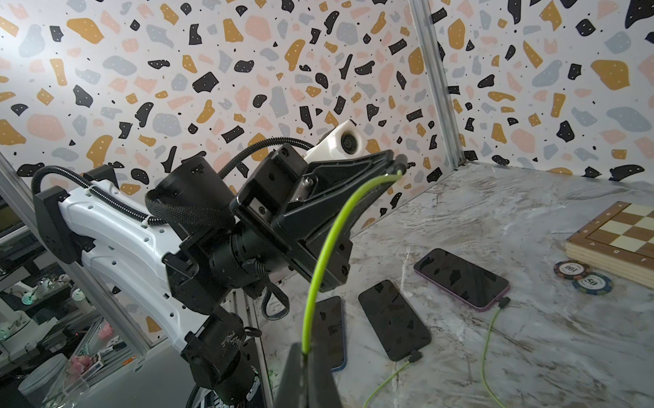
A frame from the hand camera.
[request] How far away from the viewer does the blue-edged phone located at 331,329 sit? Answer in centimetres.
[reply] 50.8 cm
[request] Relative to the camera, is point 281,38 farther off than point 338,151?
[reply] yes
[request] Need depth of point 417,283 from the camera. Answer in centimetres.
[reply] 53.8 cm
